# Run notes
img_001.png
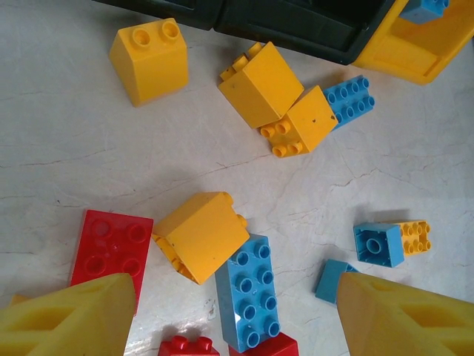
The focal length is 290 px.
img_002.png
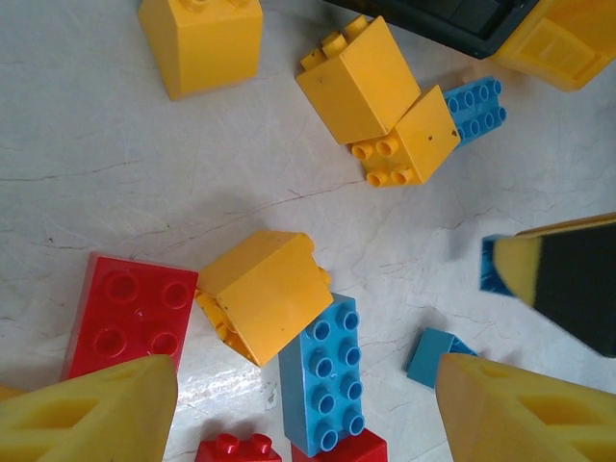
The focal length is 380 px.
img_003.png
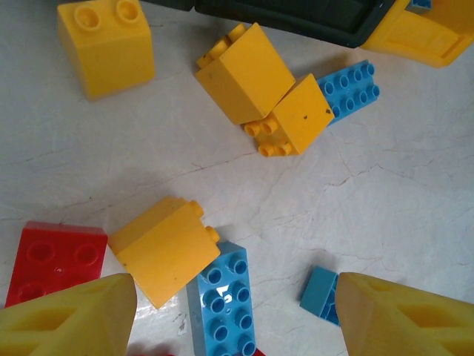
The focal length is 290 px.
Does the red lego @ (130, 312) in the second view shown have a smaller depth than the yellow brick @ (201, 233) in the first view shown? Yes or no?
yes

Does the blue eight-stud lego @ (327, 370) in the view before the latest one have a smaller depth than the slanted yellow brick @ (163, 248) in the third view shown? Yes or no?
no

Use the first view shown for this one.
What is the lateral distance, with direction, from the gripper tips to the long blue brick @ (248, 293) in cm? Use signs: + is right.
0.8

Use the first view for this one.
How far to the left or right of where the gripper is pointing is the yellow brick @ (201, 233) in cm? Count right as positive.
-1.6

